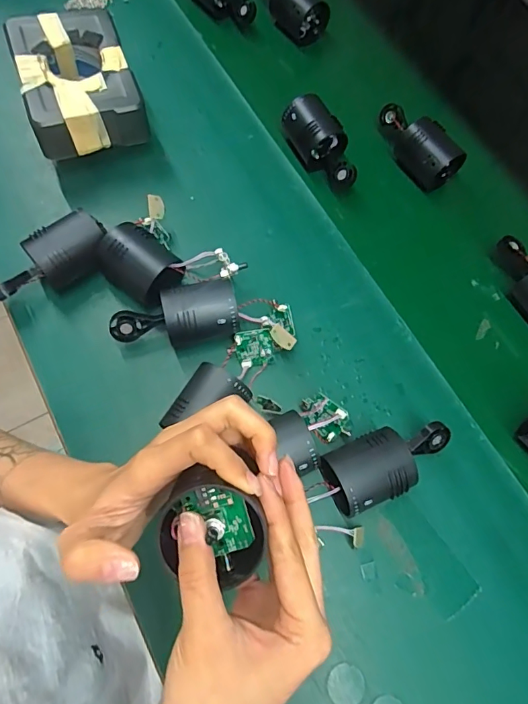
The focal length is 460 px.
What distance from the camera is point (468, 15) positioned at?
0.82m

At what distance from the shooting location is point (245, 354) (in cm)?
43.8

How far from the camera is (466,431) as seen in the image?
43.7 centimetres

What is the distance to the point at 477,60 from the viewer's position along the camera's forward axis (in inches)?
33.29

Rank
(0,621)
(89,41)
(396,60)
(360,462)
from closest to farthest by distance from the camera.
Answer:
(0,621)
(360,462)
(89,41)
(396,60)

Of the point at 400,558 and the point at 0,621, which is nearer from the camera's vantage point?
the point at 0,621

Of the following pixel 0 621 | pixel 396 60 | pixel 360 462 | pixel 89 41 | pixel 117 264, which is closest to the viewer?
pixel 0 621

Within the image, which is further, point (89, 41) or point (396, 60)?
point (396, 60)

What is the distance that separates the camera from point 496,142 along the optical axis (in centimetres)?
88.3

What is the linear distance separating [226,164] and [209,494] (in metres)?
0.42

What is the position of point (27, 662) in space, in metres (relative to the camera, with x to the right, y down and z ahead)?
(-0.129, 0.170, 0.257)

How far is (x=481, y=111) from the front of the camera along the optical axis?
2.890 ft

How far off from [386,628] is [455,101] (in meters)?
0.95

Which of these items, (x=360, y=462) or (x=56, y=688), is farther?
(x=360, y=462)

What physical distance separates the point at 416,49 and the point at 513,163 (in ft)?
1.05

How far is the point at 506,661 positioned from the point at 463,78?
3.143 ft

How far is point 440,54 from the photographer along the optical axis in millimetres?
889

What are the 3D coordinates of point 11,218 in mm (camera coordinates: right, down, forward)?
(-269, -143, 488)

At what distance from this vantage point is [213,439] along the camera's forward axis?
220 mm

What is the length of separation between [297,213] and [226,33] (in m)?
0.37

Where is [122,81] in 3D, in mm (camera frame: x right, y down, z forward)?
(-146, -281, 467)

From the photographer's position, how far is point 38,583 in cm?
28.7

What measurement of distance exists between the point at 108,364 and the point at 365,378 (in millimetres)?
253
